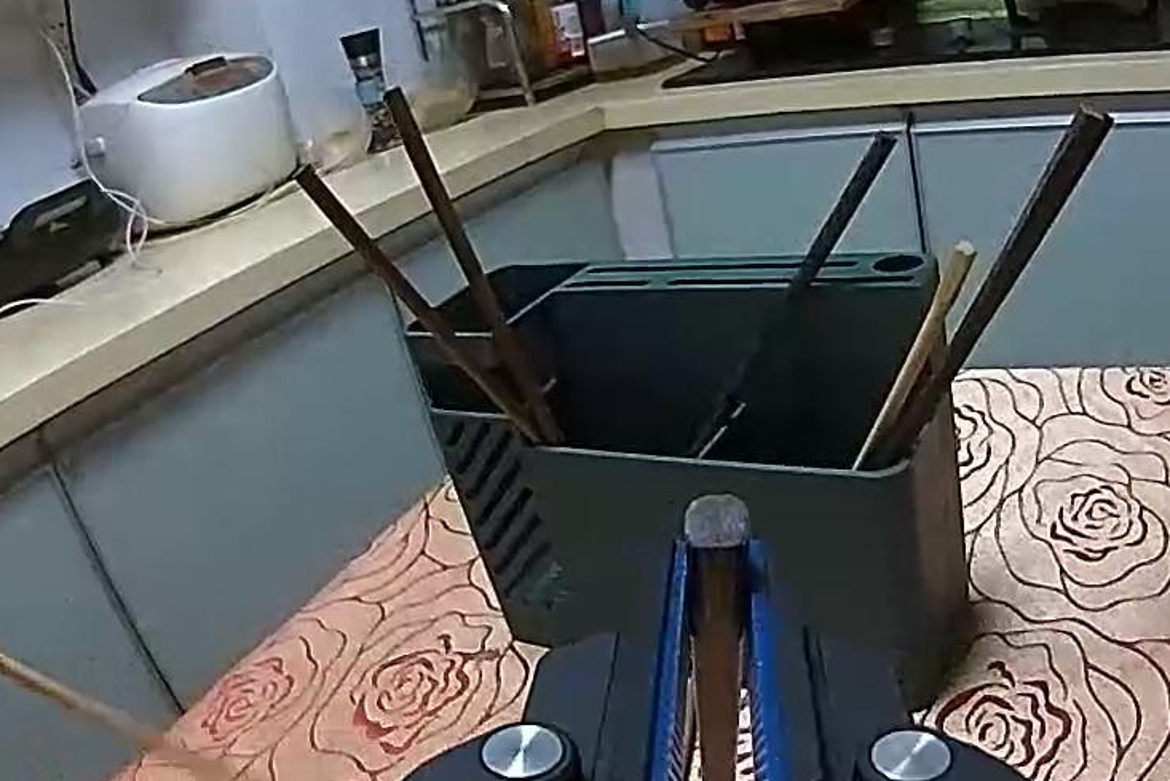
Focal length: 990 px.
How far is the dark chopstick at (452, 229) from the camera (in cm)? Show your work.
Actual size ≈ 14.9 cm
Edges: (388, 91), (552, 441)
Size in the image = sqrt((552 - 388)^2 + (441 - 91)^2) = 387 px
Distance from the camera = focal length * actual size / size in the image = 990 * 14.9 / 387 = 38.1 cm
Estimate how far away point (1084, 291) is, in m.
1.15
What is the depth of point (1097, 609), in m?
0.39
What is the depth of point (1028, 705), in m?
0.35
